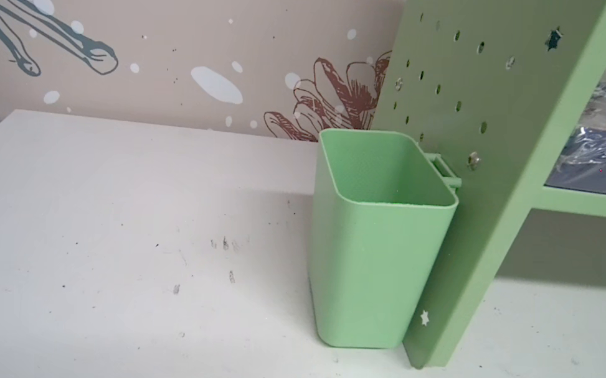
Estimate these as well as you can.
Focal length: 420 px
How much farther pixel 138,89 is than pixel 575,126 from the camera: 12 in.
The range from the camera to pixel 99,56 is 18 in.
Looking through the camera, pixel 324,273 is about 9 in away.
